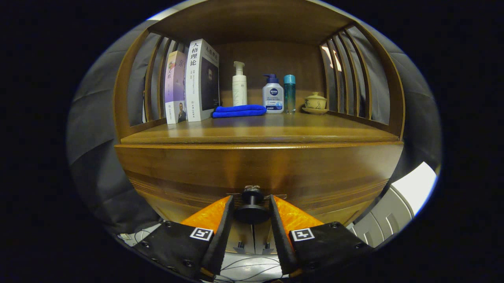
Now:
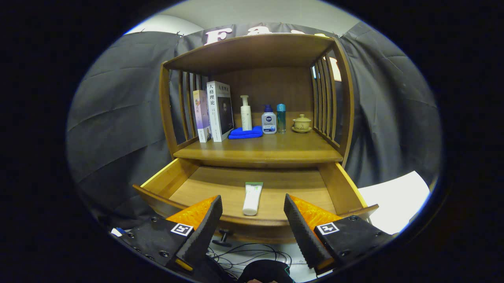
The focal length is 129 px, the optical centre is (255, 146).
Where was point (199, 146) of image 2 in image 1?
[165, 128]
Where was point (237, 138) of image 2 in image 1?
[226, 116]
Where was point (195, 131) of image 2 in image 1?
[162, 108]
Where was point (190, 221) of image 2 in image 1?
on the gripper
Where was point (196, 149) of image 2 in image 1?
[160, 131]
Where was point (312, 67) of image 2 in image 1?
[323, 45]
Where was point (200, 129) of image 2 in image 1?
[168, 103]
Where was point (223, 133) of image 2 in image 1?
[205, 109]
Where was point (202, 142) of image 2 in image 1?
[170, 124]
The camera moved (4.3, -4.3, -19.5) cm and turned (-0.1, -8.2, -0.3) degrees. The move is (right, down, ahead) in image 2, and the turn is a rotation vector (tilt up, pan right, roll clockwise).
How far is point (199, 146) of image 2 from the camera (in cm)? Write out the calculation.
Match in image 1: (165, 128)
Lens distortion: too large to triangulate
Depth ~ 43.7 cm
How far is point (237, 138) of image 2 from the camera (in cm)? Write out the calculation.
Match in image 1: (226, 116)
Lens distortion: too large to triangulate
Depth ~ 49.2 cm
